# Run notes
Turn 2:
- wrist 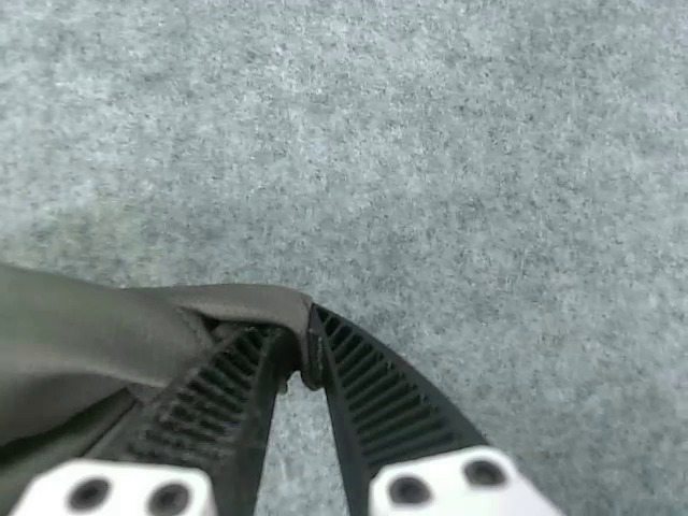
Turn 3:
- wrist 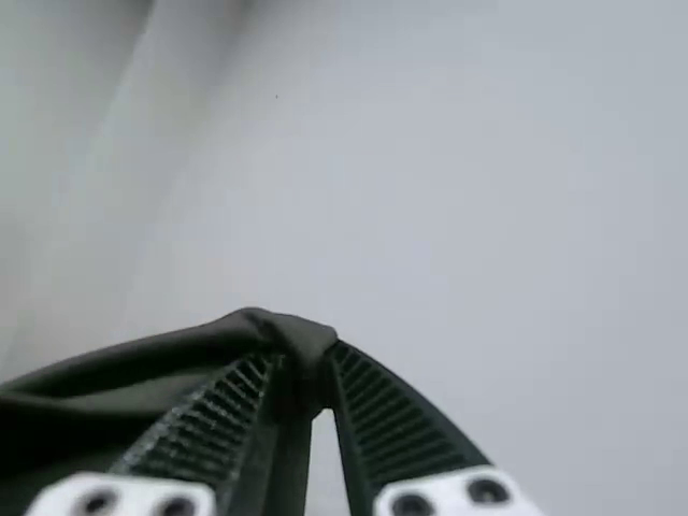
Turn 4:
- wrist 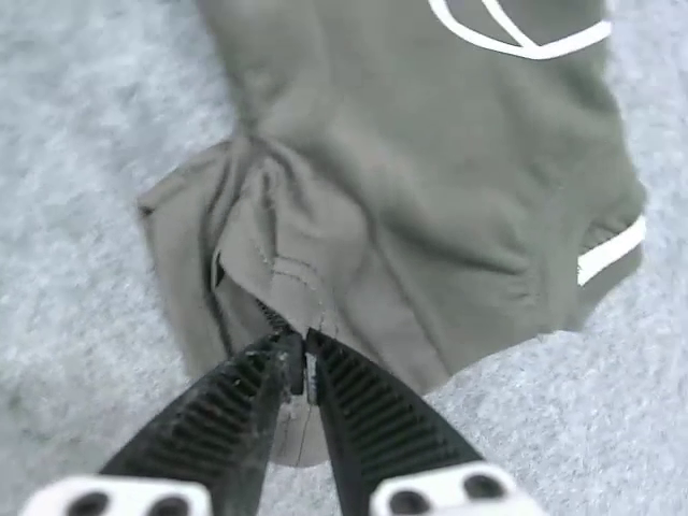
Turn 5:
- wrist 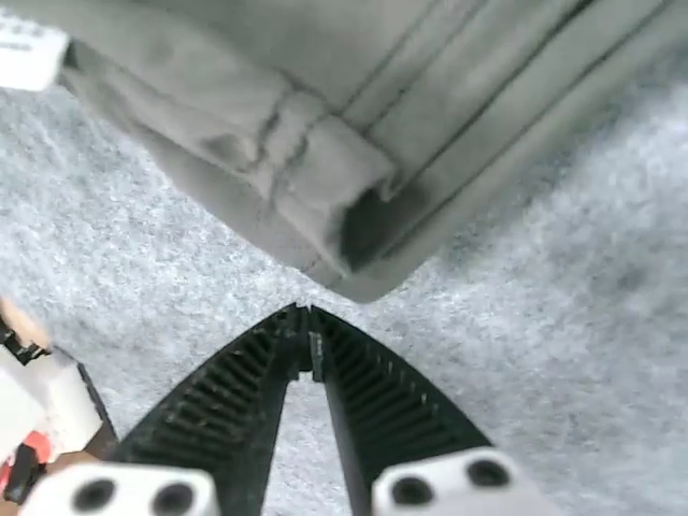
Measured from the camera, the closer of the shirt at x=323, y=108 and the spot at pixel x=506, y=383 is the shirt at x=323, y=108.
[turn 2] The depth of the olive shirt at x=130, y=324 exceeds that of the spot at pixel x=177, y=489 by 54mm.
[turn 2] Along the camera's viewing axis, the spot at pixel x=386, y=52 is 169mm out.
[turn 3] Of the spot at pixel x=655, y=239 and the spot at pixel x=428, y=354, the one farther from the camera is the spot at pixel x=428, y=354.
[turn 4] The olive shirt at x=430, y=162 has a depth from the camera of 189mm.
